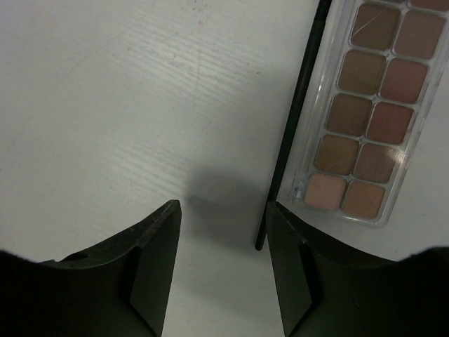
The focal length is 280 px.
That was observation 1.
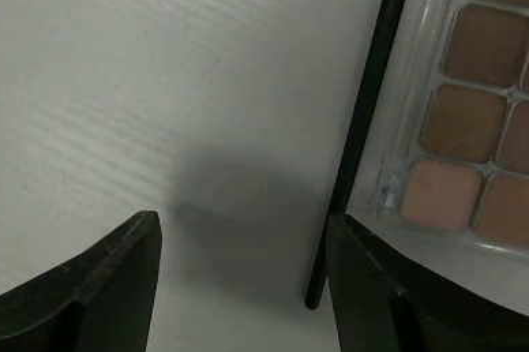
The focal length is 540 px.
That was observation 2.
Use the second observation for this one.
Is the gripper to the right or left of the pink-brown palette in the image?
Left.
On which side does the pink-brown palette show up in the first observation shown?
Right.
